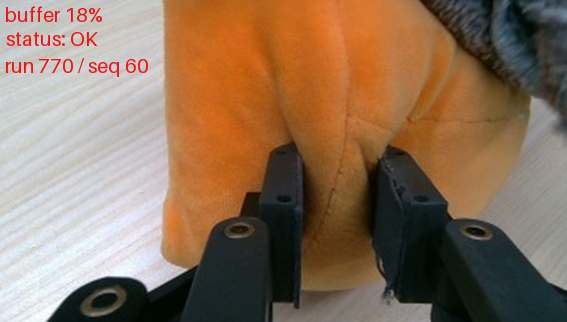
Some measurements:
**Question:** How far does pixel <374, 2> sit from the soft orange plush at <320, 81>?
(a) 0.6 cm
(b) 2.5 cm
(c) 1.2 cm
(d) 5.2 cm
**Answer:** b

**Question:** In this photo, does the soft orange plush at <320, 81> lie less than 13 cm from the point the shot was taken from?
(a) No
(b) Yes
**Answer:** b

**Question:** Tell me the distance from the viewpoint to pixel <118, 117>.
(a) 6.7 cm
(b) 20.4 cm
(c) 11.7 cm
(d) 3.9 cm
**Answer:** b

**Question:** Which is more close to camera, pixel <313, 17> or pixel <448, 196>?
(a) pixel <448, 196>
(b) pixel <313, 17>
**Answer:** b

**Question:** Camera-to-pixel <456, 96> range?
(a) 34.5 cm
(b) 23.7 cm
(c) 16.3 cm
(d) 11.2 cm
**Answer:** d

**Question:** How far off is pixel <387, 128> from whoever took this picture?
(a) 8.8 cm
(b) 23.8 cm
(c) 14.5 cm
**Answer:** a

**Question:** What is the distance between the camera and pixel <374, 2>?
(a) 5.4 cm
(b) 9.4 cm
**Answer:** b

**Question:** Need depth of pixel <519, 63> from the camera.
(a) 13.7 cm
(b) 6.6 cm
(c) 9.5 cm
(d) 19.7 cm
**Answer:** c

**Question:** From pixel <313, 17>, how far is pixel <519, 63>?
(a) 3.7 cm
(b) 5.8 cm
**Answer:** b

